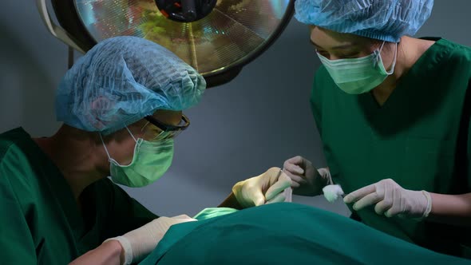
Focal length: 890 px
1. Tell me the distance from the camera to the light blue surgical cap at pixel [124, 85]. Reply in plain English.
6 feet from the camera.
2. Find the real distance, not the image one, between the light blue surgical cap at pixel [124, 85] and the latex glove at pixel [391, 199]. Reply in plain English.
I'd say 2 feet.
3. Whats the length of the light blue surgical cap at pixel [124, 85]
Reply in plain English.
Roughly 1 foot at its longest.
